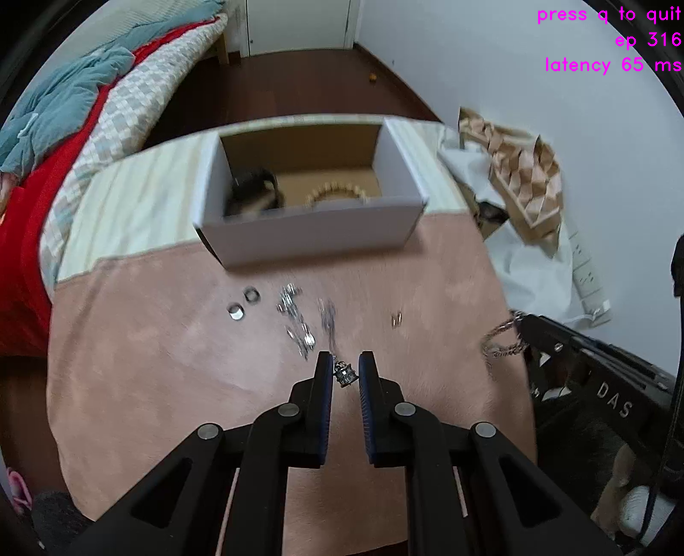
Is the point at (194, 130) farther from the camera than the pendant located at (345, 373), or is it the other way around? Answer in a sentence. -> Ranking the point at (194, 130) and the pendant located at (345, 373) by depth, the farther comes out as the point at (194, 130).
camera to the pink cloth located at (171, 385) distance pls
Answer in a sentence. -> The pink cloth located at (171, 385) has a depth from the camera of 18.4 centimeters.
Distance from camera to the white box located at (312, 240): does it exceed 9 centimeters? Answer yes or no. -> yes
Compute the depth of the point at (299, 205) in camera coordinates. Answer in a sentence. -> The distance between the lens and the point at (299, 205) is 26.2 centimeters.
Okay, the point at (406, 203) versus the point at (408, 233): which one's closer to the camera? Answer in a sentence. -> Between the point at (408, 233) and the point at (406, 203), the nearer to the camera turns out to be the point at (406, 203).
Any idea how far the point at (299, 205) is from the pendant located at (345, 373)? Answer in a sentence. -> Going straight from the point at (299, 205) to the pendant located at (345, 373) covers 19.2 centimeters.
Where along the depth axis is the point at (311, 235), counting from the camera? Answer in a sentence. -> The point at (311, 235) is at a depth of 21.2 centimeters.
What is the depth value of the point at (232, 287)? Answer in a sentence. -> By my estimate, the point at (232, 287) is 22.4 centimeters from the camera.
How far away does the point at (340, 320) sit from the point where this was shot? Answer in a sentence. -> From the viewpoint of this photo, the point at (340, 320) is 22.4 centimeters away.
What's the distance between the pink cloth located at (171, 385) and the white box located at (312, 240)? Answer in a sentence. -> Taking depth into account, the pink cloth located at (171, 385) and the white box located at (312, 240) are 18.2 centimeters apart.
